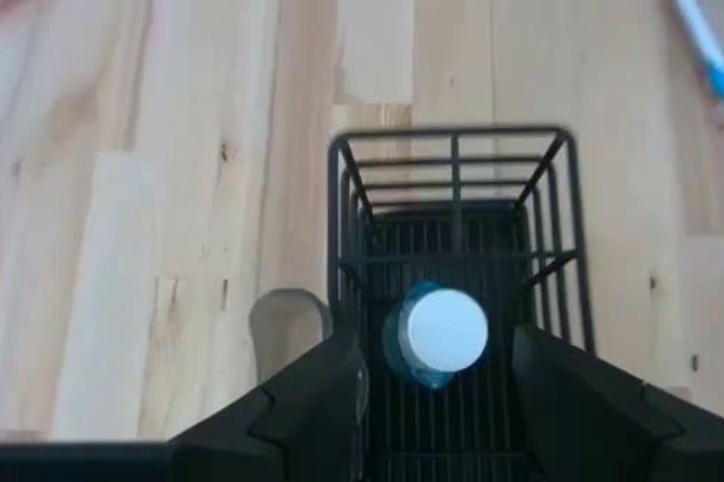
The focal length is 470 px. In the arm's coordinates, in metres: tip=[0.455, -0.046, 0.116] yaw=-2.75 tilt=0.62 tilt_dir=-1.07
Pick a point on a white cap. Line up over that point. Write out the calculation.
White cap: pixel (448, 328)
Where the gripper would land: (441, 353)
Offset right in the picture: about 0.002 m
Offset up in the picture: about 0.008 m
Picture right, in the arm's axes = (cos(yaw), sin(yaw)) = (cos(-2.75), sin(-2.75)) = (-0.924, -0.382)
Picture up, in the arm's axes = (-sin(yaw), cos(yaw)) = (0.382, -0.924)
Move = offset right * picture right + offset up * picture up = 0.002 * (-0.924, -0.382) + 0.008 * (0.382, -0.924) = (0.001, -0.008) m
New position = tip + move = (0.455, -0.046) + (0.001, -0.008) = (0.456, -0.054) m
Distance to move = sqrt(0.001^2 + (-0.008)^2) = 0.008 m
Lined up already (within 0.02 m)? 0.008 < 0.02, so yes
